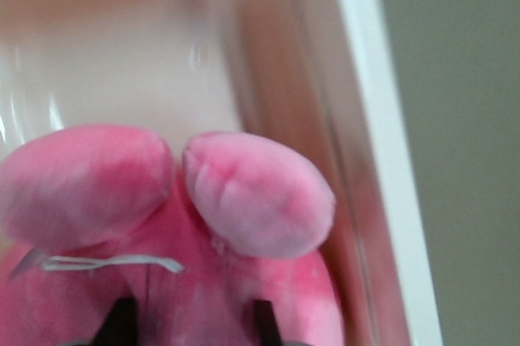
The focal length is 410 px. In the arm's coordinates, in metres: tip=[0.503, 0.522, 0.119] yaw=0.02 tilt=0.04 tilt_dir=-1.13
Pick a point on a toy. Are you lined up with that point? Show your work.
Toy: at (233, 221)
Spot straight below the gripper: (196, 323)
Error right in the image ≈ 0.016 m
Error up in the image ≈ 0.046 m
Image right, in the arm's axes = (cos(yaw), sin(yaw)) = (cos(0.02), sin(0.02)) = (1.000, 0.020)
Image up, in the arm's axes = (-sin(yaw), cos(yaw)) = (-0.020, 1.000)
Move = error right · image right + error up · image up = 0.016 · (1.000, 0.020) + 0.046 · (-0.020, 1.000) = (0.015, 0.046) m
Target = tip + move = (0.503, 0.522) + (0.015, 0.046) = (0.518, 0.568) m
Length of the move = √(0.015² + 0.046²) = 0.048 m
Lined up (within 0.02 m)? 0.048 ≥ 0.02, so no
